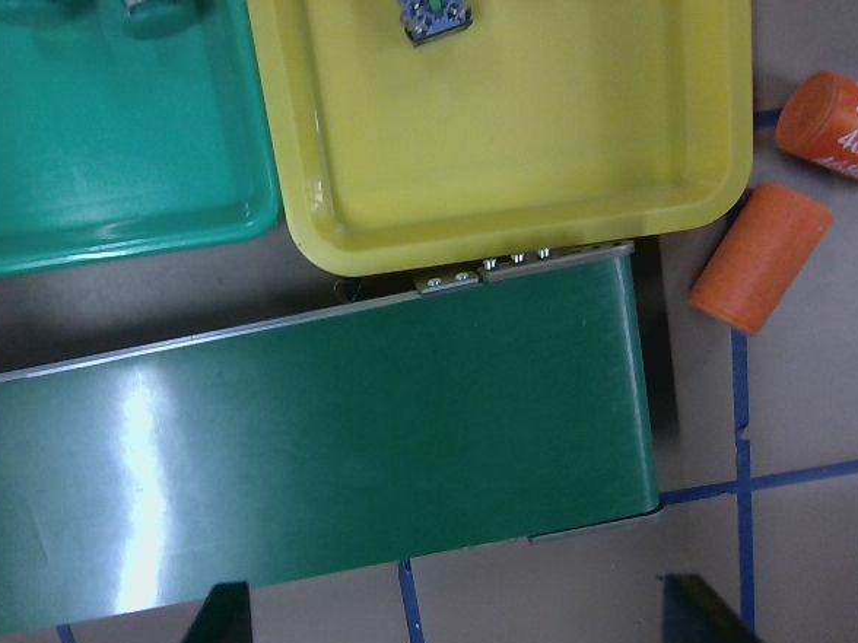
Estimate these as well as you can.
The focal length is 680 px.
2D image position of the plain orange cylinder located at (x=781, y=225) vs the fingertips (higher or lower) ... higher
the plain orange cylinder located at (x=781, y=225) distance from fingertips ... 0.34 meters
